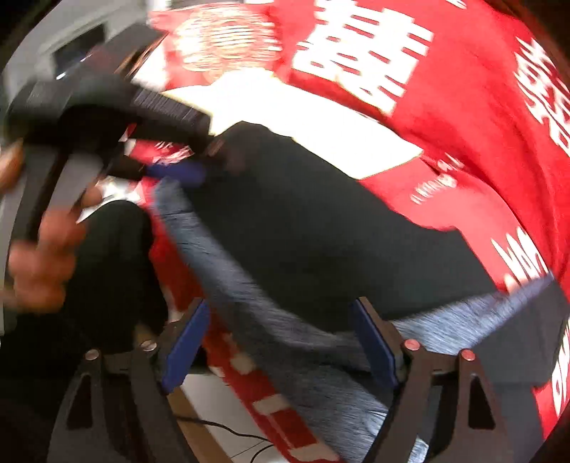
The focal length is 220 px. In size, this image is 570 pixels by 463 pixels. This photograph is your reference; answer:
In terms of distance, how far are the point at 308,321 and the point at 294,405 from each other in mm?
67

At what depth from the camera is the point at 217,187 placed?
21.6 centimetres

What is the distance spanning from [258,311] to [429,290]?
13.5 cm

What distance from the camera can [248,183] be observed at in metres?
0.21

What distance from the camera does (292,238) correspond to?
181 mm

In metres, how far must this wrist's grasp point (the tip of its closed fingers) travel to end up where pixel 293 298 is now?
0.03

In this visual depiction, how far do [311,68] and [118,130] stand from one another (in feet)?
1.94

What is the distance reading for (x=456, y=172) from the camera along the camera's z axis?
1.074ft

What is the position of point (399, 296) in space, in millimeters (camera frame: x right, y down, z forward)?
(89, 40, 144)

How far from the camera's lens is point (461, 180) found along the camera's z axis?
12.56 inches

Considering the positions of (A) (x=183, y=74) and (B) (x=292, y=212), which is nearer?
(B) (x=292, y=212)

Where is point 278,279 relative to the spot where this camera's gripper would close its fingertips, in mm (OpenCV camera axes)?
(-3, -8, 38)

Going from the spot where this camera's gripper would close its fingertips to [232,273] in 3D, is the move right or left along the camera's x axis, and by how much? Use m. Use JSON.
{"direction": "left", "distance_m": 0.040}

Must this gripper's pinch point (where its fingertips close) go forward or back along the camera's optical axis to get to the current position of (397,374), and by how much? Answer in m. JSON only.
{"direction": "back", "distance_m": 0.071}

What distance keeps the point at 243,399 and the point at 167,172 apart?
223 millimetres

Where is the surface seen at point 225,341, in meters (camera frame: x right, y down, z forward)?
(-0.051, 0.093, 0.187)

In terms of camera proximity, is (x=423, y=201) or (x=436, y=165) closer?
(x=423, y=201)

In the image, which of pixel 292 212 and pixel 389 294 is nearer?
pixel 389 294

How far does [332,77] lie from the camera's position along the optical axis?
43.5 cm

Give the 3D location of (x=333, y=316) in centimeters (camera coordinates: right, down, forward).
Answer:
(3.8, 5.3, 14.7)

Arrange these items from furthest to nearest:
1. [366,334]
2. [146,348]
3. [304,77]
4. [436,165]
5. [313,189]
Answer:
[304,77], [436,165], [313,189], [366,334], [146,348]

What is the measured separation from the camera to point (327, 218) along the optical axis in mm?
185

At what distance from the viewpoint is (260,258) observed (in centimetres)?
17.7

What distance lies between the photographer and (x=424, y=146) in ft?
1.21

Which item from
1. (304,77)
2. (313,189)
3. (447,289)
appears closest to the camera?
(447,289)

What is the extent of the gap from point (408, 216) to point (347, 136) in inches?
6.98

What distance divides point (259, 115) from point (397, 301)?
1.230ft
